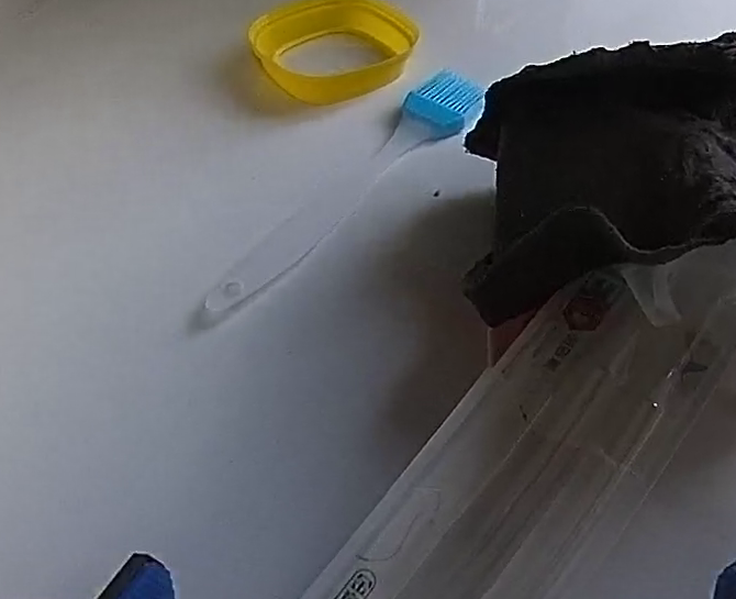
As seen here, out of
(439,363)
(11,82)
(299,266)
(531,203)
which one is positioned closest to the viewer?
(531,203)

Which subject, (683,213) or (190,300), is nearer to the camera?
(683,213)

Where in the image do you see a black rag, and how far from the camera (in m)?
(649, 154), 0.167 m

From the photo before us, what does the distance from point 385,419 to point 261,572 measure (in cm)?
5.8

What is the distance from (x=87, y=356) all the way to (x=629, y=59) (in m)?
0.20

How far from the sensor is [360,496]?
0.18 metres

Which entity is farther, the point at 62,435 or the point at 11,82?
the point at 11,82

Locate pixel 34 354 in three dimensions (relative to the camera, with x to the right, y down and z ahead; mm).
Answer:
(-116, 16, 213)

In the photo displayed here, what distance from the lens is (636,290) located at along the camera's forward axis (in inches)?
6.42

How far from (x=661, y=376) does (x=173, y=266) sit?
166mm

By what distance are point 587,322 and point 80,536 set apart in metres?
0.16

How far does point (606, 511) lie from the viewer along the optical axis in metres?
0.18

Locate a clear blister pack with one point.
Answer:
(468, 528)

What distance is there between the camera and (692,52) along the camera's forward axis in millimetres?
172

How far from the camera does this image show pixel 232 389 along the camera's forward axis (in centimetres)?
20.4

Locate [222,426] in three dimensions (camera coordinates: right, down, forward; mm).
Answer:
(-44, 38, 197)

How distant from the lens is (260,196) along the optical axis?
0.26 m

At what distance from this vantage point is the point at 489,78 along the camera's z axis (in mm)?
306

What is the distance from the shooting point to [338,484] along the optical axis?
0.19 m
